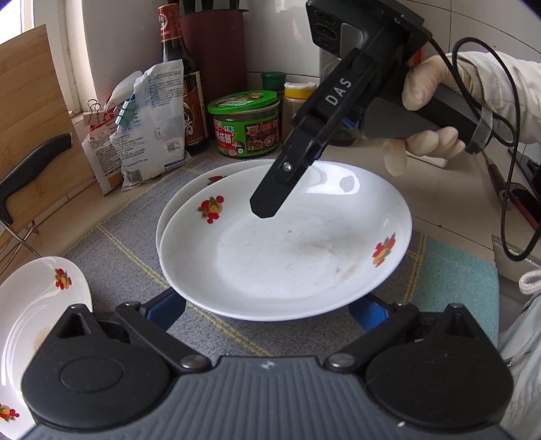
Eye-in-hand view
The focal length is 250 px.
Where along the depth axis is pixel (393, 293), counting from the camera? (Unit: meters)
about 0.174m
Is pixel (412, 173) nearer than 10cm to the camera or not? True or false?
false
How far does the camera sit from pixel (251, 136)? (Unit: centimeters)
about 32.2cm
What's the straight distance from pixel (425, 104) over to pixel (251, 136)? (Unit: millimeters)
about 239mm
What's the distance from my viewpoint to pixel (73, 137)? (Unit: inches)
about 8.5in
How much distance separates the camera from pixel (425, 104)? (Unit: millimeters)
about 120mm
